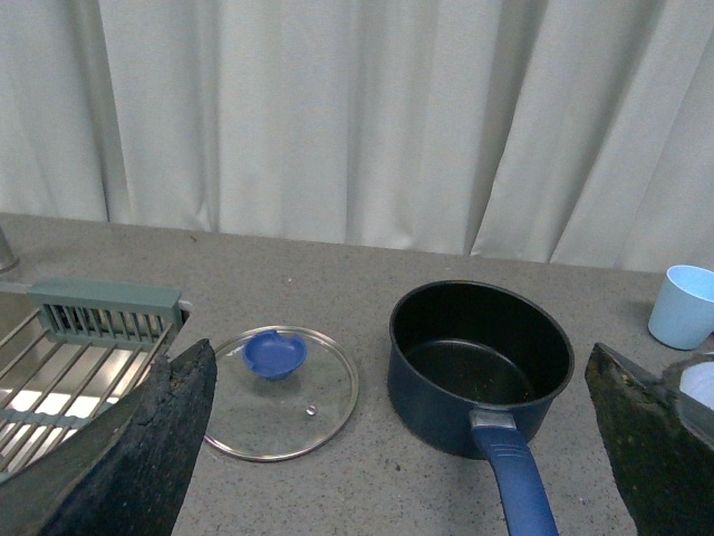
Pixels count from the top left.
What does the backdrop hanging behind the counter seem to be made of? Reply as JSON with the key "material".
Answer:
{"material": "fabric"}
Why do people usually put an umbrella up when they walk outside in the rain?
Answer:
They put it up to keep themselves dry.
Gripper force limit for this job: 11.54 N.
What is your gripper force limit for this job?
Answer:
The gripper force limit is 11.54 N.
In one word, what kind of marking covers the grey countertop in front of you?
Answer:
Speckles
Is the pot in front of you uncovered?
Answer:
Yes, it's uncovered.
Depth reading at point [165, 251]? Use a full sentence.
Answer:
The z-distance from the camera to point [165, 251] is 67 centimetres.
